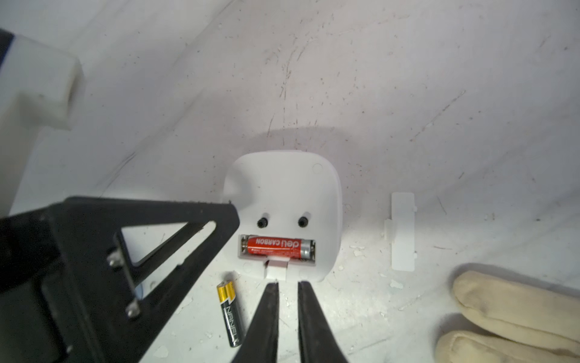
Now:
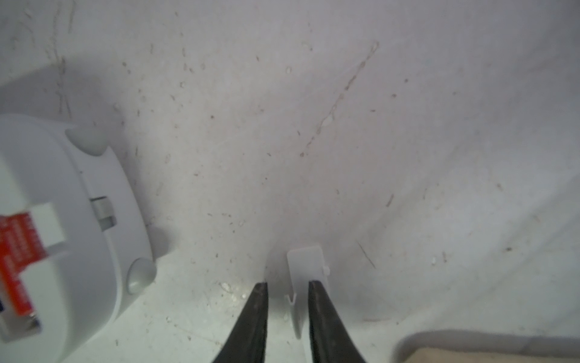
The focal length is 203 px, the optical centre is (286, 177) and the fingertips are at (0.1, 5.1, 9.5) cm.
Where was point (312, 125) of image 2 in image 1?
[419, 125]
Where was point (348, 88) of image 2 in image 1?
[444, 110]
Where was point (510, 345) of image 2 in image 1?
[537, 284]
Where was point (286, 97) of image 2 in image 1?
[407, 109]
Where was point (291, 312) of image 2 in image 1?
[387, 231]
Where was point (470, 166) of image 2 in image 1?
[515, 164]
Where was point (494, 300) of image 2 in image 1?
[526, 252]
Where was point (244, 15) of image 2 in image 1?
[392, 66]
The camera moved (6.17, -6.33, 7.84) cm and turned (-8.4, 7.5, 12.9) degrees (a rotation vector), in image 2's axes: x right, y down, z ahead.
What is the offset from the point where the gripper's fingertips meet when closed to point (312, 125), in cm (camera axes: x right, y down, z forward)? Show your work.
Same point in image 1: (419, 125)
Lens distortion: small
With the camera's turn undone = (419, 125) rotated by (8.4, -7.5, -12.9) degrees = (373, 71)
Disparity in x = 373 − 312 = 61 px
Pixels from centre = 373 − 286 = 87 px
Depth = (focal length × move right − pixels from centre × move ahead) ÷ disparity = (203 × 6.17 − 87 × 7.84) ÷ 61 = (1252.51 − 682.08) ÷ 61 = 570.43 ÷ 61 = 9.4 cm
Right of the camera ≈ 1.2 cm
Down from the camera ≈ -2.2 cm
Offset = (right, down, depth) − fingertips = (1.2, -2.2, 9.4) − (0.1, 5.1, 9.5) = (1.1, -7.3, -0.1) cm
Between the fingers? no
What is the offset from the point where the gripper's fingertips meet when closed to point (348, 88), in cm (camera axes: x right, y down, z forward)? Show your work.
Same point in image 1: (444, 110)
Lens distortion: small
With the camera's turn undone = (444, 110) rotated by (8.4, -7.5, -12.9) degrees = (393, 52)
Disparity in x = 393 − 348 = 45 px
Pixels from centre = 393 − 286 = 107 px
Depth = (focal length × move right − pixels from centre × move ahead) ÷ disparity = (203 × 6.17 − 107 × 7.84) ÷ 45 = (1252.51 − 838.88) ÷ 45 = 413.63 ÷ 45 = 9.2 cm
Right of the camera ≈ 2.8 cm
Down from the camera ≈ -3.7 cm
Offset = (right, down, depth) − fingertips = (2.8, -3.7, 9.2) − (0.1, 5.1, 9.5) = (2.7, -8.8, -0.3) cm
Between the fingers? no
